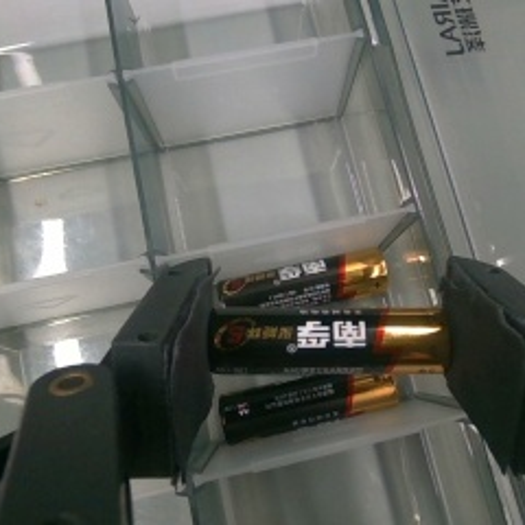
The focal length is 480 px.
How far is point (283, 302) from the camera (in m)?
0.14
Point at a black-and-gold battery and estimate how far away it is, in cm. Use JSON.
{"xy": [263, 410], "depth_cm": 12.8}
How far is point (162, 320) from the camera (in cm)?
7.0
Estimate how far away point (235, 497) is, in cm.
13.7
